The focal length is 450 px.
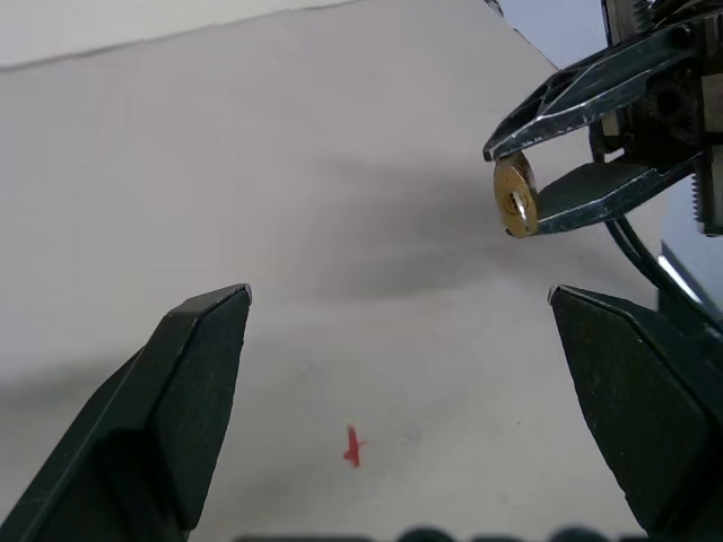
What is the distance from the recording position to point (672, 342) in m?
0.070

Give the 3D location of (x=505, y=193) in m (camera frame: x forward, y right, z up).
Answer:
(0.141, 0.045, 0.025)

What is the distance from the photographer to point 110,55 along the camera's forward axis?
0.229 meters

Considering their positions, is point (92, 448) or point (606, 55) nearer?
point (92, 448)

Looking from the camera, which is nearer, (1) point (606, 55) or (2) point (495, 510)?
(1) point (606, 55)

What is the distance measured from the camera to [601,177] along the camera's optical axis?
0.151 metres

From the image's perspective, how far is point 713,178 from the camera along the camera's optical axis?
147mm

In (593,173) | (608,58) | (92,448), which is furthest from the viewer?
(593,173)

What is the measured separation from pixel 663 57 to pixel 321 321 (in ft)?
0.504

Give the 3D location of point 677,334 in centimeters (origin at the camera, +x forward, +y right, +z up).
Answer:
(7.2, 5.2, -1.0)

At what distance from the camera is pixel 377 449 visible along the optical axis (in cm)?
18.0

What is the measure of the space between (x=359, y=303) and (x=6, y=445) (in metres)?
0.140

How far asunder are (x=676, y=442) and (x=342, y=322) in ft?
0.495

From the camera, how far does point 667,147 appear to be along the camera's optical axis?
0.147m

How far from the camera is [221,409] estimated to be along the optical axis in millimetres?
84

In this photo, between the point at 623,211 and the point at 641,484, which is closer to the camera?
the point at 641,484

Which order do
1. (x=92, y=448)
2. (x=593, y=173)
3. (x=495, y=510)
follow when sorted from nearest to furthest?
(x=92, y=448) < (x=593, y=173) < (x=495, y=510)

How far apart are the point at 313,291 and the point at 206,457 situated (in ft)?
0.435

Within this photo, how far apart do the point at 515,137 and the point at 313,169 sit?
142 mm

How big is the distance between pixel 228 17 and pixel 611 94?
26.2 cm

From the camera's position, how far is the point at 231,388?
90 millimetres

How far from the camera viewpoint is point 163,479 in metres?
0.063

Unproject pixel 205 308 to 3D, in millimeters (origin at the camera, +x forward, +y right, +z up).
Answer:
(79, -28, -6)
